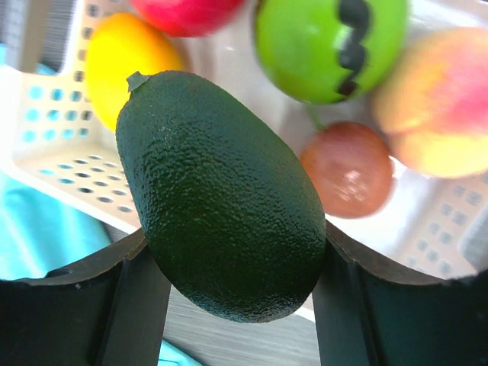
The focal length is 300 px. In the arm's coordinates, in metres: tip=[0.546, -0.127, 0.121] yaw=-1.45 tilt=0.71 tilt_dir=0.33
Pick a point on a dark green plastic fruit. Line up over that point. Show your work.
Dark green plastic fruit: at (227, 201)
Where the gripper would land: (239, 218)
Gap right in the image ≈ 0.008 m (measured parallel to the ground, though from here the point appears left of the landing spot)
Gap up in the image ≈ 0.025 m
Image right, in the arm's axes = (cos(yaw), sin(yaw)) = (cos(-1.45), sin(-1.45)) = (0.121, -0.993)
Image up, in the arm's axes = (-sin(yaw), cos(yaw)) = (0.993, 0.121)
Move = gap right · image right + gap up · image up = 0.008 · (0.121, -0.993) + 0.025 · (0.993, 0.121) = (0.026, -0.005) m
Goal = tip + move = (0.546, -0.127) + (0.026, -0.005) = (0.572, -0.132) m
Length of the move = √(0.026² + (-0.005)²) = 0.026 m
Lined up before the move (within 0.02 m)? 0.026 ≥ 0.02, so no
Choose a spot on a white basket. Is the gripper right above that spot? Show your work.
White basket: at (428, 228)
Where the gripper would land: (239, 218)
Gap right in the image ≈ 0.119 m
Gap up in the image ≈ -0.022 m
Image right, in the arm's axes = (cos(yaw), sin(yaw)) = (cos(-1.45), sin(-1.45)) = (0.121, -0.993)
Image up, in the arm's axes = (-sin(yaw), cos(yaw)) = (0.993, 0.121)
Move = gap right · image right + gap up · image up = 0.119 · (0.121, -0.993) + (-0.022) · (0.993, 0.121) = (-0.007, -0.121) m
Goal = tip + move = (0.546, -0.127) + (-0.007, -0.121) = (0.539, -0.248) m
Length of the move = √((-0.007)² + (-0.121)²) = 0.121 m
Lined up (within 0.02 m)? 0.121 ≥ 0.02, so no
